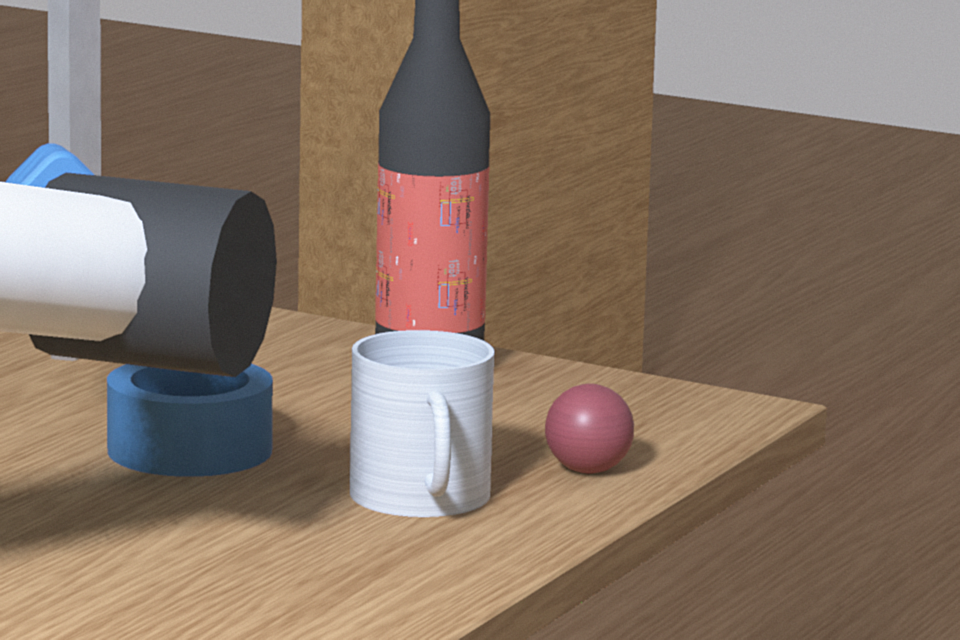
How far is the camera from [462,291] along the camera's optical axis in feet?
7.417

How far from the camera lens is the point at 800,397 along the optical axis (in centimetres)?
484.9

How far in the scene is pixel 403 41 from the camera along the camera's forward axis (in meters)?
4.120

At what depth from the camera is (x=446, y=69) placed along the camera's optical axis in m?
2.228

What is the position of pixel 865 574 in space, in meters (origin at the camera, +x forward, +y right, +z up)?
(4.129, 0.479, -0.316)

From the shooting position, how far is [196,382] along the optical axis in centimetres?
215.8

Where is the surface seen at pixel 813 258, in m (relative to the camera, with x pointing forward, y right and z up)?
(5.630, 0.565, 0.104)

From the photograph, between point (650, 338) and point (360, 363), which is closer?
point (360, 363)

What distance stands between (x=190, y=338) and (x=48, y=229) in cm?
10.4

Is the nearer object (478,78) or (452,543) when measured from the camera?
(452,543)

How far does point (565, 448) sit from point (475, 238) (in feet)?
0.749

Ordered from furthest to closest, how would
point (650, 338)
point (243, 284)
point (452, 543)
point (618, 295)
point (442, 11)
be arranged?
1. point (650, 338)
2. point (618, 295)
3. point (442, 11)
4. point (452, 543)
5. point (243, 284)

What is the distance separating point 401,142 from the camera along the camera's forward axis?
7.325ft

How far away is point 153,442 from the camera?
6.817 feet

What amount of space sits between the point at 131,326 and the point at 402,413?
236 mm

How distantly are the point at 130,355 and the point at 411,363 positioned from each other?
11.04 inches

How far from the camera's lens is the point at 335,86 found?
418.3cm
